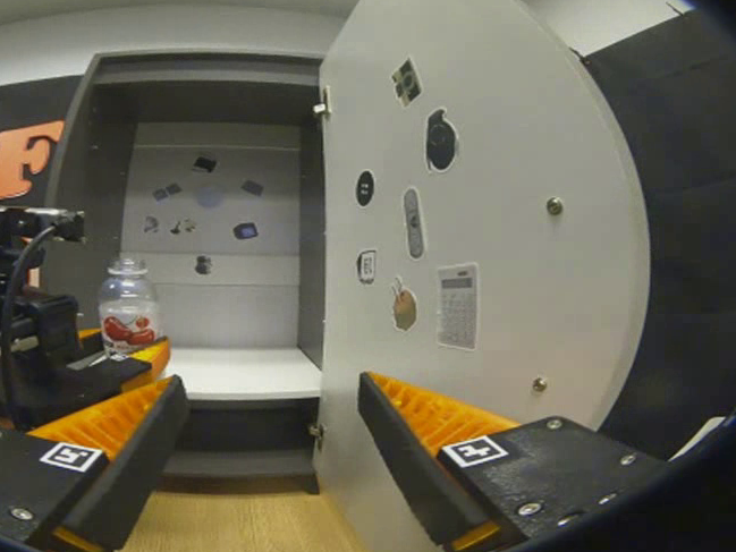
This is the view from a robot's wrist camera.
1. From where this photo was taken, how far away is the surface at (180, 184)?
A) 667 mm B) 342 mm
A
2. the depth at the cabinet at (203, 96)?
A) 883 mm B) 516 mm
B
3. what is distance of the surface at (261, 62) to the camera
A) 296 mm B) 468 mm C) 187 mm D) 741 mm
B
